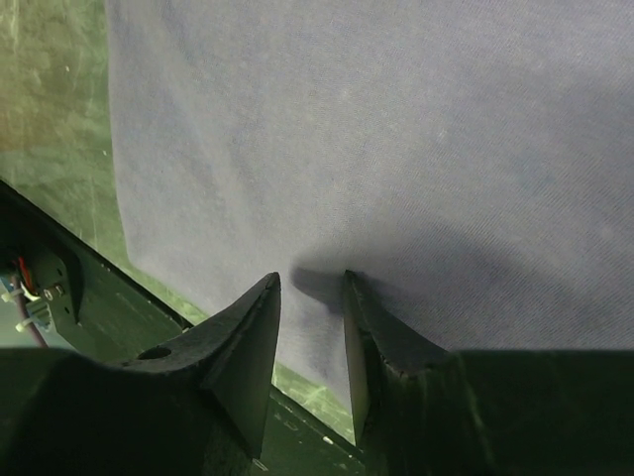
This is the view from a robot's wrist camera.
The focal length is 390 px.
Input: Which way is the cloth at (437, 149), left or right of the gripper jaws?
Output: right
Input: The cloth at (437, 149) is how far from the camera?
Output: 0.12m
